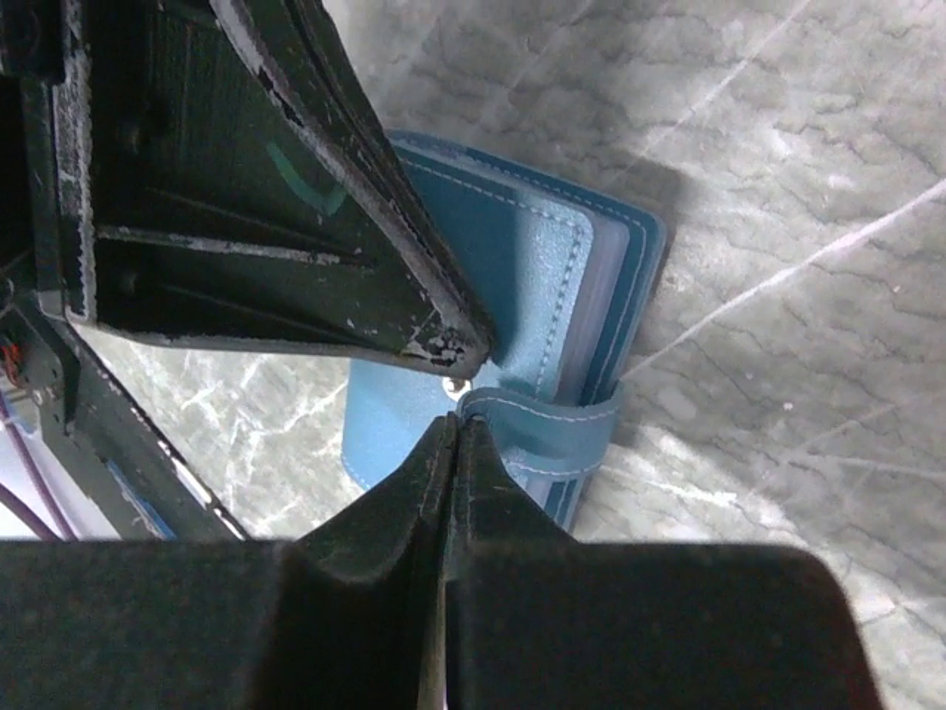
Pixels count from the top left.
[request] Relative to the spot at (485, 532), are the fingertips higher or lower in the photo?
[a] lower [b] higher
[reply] [b] higher
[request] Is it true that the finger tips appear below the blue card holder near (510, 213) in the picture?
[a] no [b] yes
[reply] [b] yes
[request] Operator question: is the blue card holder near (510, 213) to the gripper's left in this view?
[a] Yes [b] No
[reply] [b] No
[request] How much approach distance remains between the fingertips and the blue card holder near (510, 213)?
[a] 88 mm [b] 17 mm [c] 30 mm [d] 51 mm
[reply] [c] 30 mm
